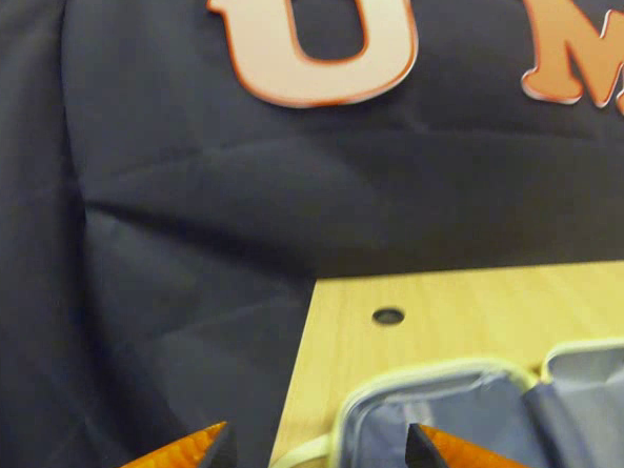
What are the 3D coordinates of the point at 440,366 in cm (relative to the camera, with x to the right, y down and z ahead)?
(15.4, 17.3, 34.7)

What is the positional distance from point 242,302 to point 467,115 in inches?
23.32

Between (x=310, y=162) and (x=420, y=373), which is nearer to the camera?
(x=420, y=373)

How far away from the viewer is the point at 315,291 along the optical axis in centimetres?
67.4

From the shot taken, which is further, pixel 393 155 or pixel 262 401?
pixel 262 401

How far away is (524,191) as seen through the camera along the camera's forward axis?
540 mm

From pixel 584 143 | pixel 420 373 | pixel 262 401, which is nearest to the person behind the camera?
pixel 420 373

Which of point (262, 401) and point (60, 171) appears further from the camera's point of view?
point (262, 401)

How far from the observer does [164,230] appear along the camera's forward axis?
1.999 feet

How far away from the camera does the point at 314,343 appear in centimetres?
52.0

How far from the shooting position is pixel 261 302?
0.688 meters

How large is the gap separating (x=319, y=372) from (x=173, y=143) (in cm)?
49.9

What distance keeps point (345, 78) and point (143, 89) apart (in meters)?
0.341

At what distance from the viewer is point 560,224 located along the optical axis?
55.8 centimetres

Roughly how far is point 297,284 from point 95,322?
17.04 inches

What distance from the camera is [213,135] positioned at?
54.3cm

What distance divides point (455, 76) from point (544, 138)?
0.205 m

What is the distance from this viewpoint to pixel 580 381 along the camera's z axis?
1.036ft

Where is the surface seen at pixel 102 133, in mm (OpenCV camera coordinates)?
(-387, -234, 521)

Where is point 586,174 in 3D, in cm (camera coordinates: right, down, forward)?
(52.6, -16.4, 48.8)

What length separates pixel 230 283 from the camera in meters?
0.668

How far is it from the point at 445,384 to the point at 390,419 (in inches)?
3.26

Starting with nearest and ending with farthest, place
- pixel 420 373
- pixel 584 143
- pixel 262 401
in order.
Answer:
pixel 420 373
pixel 584 143
pixel 262 401
